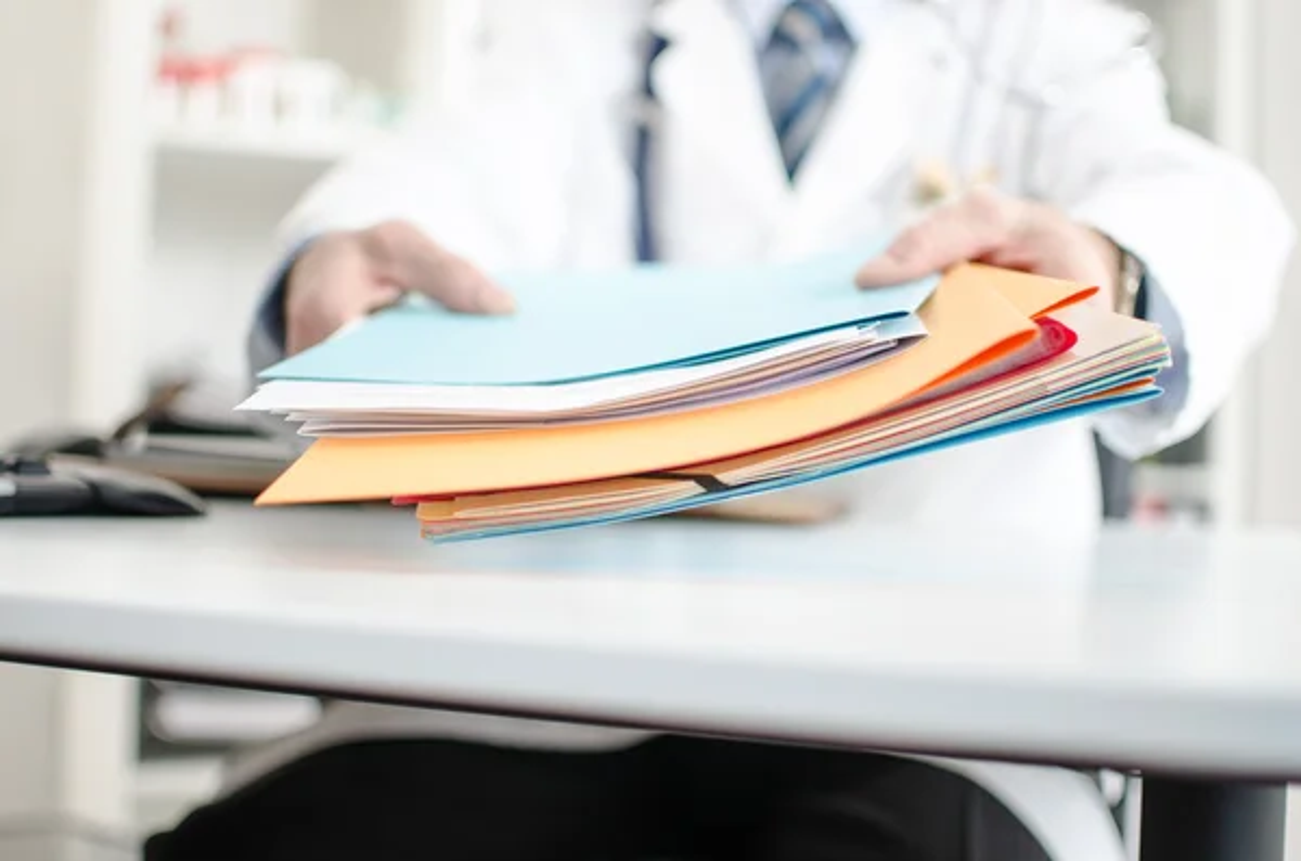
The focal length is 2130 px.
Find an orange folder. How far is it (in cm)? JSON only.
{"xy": [694, 434], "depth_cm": 78.9}
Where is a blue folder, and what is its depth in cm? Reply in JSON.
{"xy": [918, 447], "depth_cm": 78.4}
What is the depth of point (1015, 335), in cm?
77.0
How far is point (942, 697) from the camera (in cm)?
60.2
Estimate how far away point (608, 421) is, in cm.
80.3
